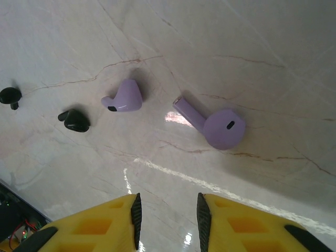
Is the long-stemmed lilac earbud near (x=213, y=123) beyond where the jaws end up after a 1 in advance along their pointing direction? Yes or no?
No
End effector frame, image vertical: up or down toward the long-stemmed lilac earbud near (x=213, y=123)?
Up
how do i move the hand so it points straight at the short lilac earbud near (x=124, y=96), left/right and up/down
Left: 0.8 in, up: 1.6 in
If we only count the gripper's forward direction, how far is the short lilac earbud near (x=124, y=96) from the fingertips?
1.1 in
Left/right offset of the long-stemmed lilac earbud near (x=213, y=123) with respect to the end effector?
Right: 0.7 in
